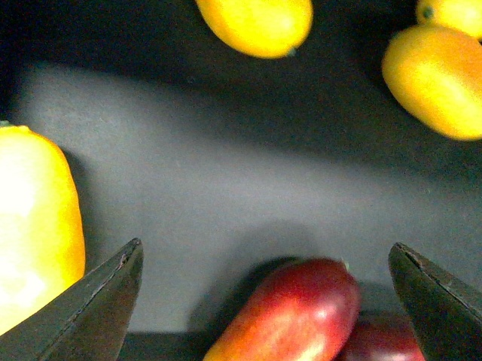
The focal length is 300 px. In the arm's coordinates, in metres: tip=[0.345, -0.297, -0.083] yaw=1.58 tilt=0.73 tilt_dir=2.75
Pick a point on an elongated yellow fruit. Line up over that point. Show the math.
Elongated yellow fruit: at (34, 226)
Going straight down, the gripper lands at: (196, 236)
Offset right in the picture ≈ -0.088 m
Offset up in the picture ≈ 0.006 m
Picture right, in the arm's axes = (cos(yaw), sin(yaw)) = (cos(1.58), sin(1.58)) = (-0.009, 1.000)
Picture up, in the arm's axes = (-sin(yaw), cos(yaw)) = (-1.000, -0.009)
Move = offset right * picture right + offset up * picture up = -0.088 * (-0.009, 1.000) + 0.006 * (-1.000, -0.009) = (-0.005, -0.088) m
Goal = tip + move = (0.345, -0.297) + (-0.005, -0.088) = (0.340, -0.385) m
Distance to move = sqrt((-0.005)^2 + (-0.088)^2) = 0.088 m
Lined up to begin with (within 0.02 m)? 0.088 >= 0.02, so no
